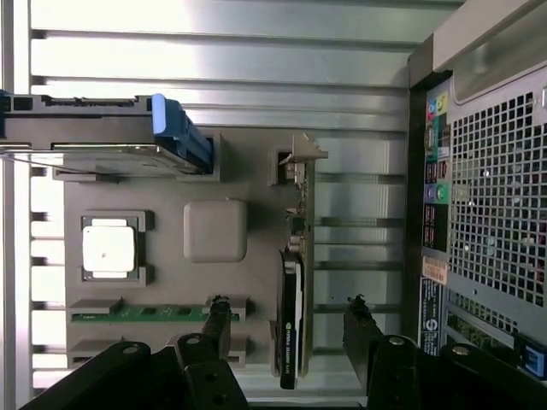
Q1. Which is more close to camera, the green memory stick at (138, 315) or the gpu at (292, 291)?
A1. the gpu

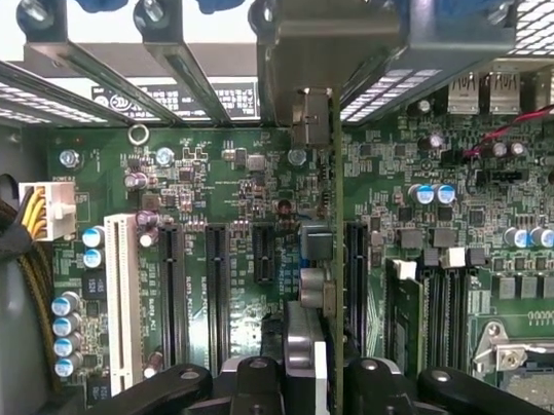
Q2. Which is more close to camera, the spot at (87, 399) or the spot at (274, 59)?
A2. the spot at (274, 59)

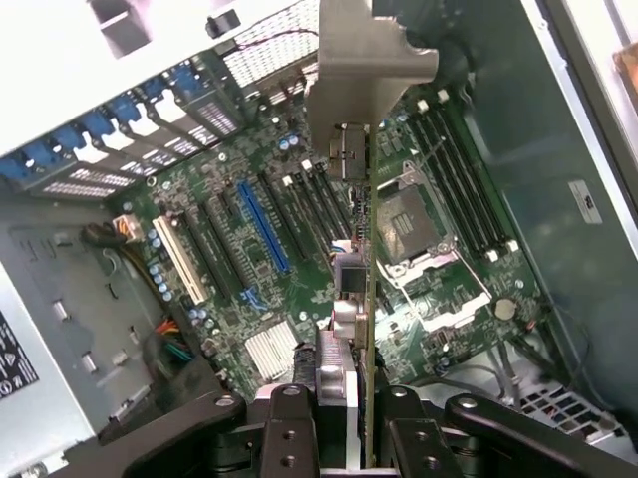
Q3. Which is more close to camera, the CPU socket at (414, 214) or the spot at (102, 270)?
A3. the spot at (102, 270)

